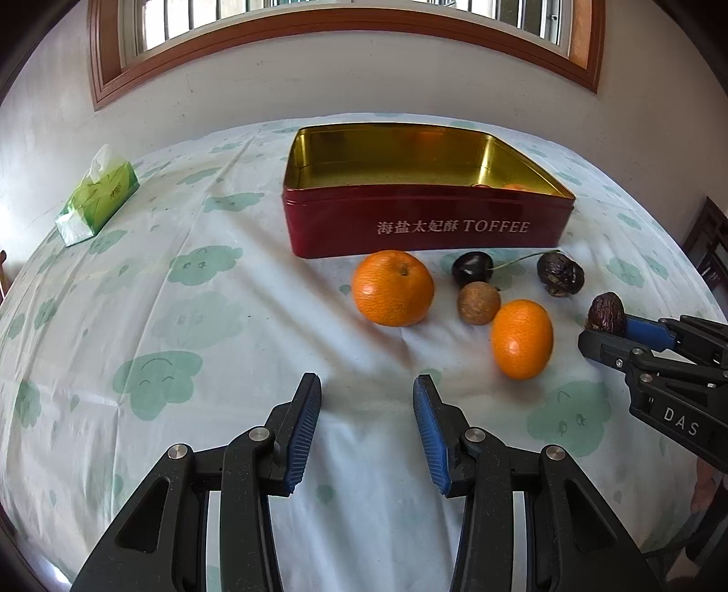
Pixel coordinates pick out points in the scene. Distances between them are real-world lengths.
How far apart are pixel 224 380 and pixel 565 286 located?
0.213 metres

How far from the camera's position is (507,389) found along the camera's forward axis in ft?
0.414

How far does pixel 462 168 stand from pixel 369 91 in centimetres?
43.5

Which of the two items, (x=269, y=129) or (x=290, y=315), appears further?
(x=269, y=129)

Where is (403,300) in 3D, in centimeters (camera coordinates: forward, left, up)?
(13.4, -1.8, 0.4)

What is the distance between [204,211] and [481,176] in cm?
31.5

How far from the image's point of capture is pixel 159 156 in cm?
41.6

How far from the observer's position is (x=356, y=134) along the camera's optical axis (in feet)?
0.899

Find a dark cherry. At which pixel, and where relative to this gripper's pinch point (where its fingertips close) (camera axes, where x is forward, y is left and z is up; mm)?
(472,269), offset (25, -63, 58)

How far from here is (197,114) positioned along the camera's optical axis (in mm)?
503

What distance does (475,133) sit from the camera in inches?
10.97

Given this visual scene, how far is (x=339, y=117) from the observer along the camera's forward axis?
0.457 meters

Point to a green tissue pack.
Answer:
(98, 195)

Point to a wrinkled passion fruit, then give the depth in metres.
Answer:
(559,274), 0.151 metres

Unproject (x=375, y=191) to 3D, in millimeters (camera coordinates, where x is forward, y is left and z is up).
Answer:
(155, -5, 69)

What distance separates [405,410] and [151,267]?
0.224 meters

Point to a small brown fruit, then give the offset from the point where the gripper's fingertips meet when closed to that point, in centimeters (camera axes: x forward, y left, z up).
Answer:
(478, 302), offset (0.9, -6.0, 3.8)

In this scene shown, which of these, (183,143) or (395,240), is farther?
(183,143)

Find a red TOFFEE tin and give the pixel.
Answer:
(427,223)

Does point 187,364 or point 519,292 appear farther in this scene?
point 519,292

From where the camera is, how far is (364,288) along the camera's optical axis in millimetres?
135

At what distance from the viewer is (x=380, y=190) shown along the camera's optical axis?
0.509 feet
